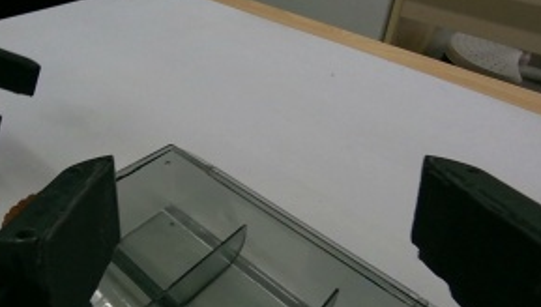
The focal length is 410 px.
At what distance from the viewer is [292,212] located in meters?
0.271

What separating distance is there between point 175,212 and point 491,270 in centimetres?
20.8

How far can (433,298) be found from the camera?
231 millimetres

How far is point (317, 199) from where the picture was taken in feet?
0.932

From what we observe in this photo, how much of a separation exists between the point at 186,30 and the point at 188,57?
0.074 metres

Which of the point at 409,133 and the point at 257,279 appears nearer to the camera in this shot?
the point at 257,279

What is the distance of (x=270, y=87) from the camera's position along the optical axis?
0.401 m

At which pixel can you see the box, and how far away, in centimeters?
[246,283], 22.4 centimeters

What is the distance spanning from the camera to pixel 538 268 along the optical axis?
0.228 ft

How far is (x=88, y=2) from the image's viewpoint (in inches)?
21.77

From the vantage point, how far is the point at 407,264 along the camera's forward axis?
0.812ft

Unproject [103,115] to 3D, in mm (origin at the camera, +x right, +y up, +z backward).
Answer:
(-144, 33, -339)

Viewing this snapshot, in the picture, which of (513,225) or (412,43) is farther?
(412,43)

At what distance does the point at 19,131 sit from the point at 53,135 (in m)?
0.029

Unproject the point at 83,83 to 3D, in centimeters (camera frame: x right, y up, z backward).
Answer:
(-18.2, 6.8, -37.8)

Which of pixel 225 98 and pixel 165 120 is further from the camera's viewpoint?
pixel 225 98

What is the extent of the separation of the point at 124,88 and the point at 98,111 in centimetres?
4.3

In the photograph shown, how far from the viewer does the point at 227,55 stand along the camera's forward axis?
45.2 centimetres
